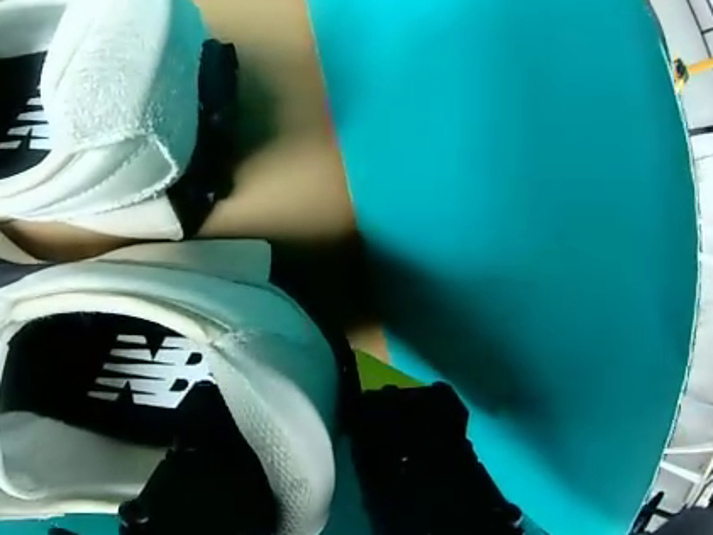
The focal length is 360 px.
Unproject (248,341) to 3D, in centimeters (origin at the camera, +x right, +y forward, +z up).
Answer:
(-2.3, 7.5, -1.7)

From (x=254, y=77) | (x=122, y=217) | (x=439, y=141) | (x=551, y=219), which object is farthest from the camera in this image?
(x=254, y=77)

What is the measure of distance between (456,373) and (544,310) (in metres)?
0.05

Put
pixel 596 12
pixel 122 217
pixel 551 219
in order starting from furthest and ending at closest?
pixel 122 217 → pixel 551 219 → pixel 596 12

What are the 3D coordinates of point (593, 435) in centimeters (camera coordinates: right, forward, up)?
(5.2, 5.9, -3.8)

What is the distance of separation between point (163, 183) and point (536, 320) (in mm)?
111

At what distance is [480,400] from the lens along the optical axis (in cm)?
10.5

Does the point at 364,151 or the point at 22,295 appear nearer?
the point at 22,295

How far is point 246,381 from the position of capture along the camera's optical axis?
70mm

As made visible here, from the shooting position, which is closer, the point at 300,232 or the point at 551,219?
the point at 551,219

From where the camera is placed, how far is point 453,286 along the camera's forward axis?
0.11 metres

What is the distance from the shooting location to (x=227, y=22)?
0.459ft

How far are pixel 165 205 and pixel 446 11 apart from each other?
0.12 m

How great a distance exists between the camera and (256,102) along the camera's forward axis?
0.493 feet

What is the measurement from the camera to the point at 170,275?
83 mm

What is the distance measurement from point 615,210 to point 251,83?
6.20 inches

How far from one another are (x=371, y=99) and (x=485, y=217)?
0.07m

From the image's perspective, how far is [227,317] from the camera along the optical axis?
0.255 feet

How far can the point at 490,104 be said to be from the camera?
6.7 cm

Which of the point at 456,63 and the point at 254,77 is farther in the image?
the point at 254,77

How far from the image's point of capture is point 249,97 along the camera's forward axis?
0.15 metres

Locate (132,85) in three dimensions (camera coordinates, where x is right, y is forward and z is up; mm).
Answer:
(-44, 54, 35)

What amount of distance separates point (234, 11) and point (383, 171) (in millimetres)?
118
